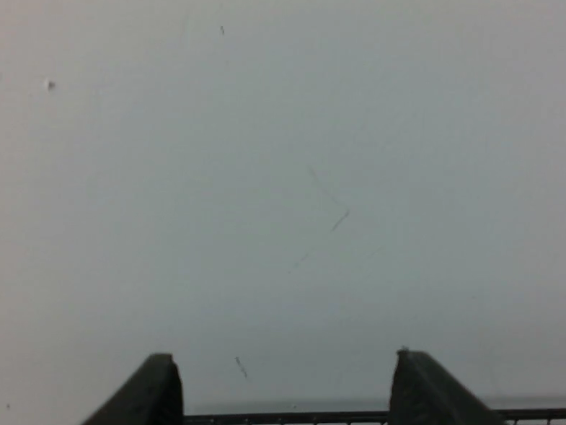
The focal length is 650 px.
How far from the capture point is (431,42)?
226mm

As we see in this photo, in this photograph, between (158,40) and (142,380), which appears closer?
(142,380)

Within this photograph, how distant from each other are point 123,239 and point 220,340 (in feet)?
0.19

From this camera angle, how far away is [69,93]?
226mm

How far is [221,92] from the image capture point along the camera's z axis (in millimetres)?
229

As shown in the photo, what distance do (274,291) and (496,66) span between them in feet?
0.38

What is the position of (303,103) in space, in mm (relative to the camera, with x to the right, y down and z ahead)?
(7, -38, 231)

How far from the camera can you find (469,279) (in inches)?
10.19

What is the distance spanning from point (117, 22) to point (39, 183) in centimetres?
6.6

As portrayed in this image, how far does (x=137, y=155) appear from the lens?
236mm

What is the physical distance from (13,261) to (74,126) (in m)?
0.06

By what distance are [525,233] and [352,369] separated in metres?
0.09

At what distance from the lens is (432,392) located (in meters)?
0.10

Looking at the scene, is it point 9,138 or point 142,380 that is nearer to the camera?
point 142,380

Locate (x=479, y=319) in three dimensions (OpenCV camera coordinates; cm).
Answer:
(8.0, 4.4, 26.6)

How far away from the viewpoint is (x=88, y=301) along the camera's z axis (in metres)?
0.26

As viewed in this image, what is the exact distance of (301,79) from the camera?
0.23 metres

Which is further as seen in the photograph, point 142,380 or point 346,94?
point 346,94

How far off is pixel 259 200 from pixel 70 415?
5.14 inches

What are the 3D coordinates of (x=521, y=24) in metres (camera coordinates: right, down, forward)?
(0.081, -0.063, 0.225)

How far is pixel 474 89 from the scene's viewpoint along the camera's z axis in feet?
0.76
